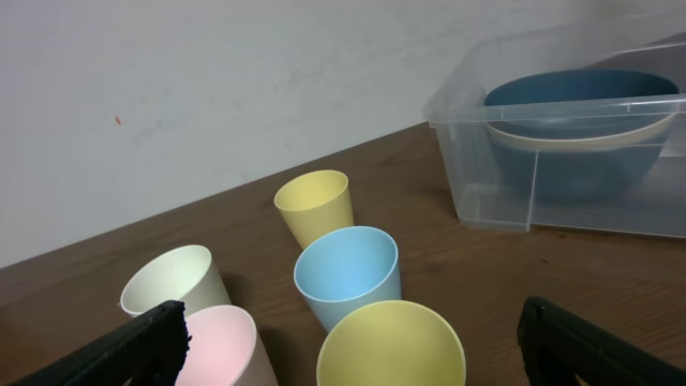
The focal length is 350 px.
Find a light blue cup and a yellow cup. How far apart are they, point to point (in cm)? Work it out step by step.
Light blue cup: at (346, 275), depth: about 31.0 cm
Yellow cup: at (391, 346), depth: about 22.4 cm
Gap across the image: about 3.9 cm
Depth gap = 31.0 - 22.4 = 8.6 cm
Straight-line distance = sqrt(gap across the image^2 + depth gap^2) = sqrt(3.9^2 + 8.6^2) = 9.4 cm
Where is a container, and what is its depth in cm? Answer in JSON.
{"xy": [598, 181], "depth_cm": 29.4}
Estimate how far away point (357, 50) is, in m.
0.60
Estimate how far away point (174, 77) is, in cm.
55.9
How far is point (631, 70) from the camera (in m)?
0.36
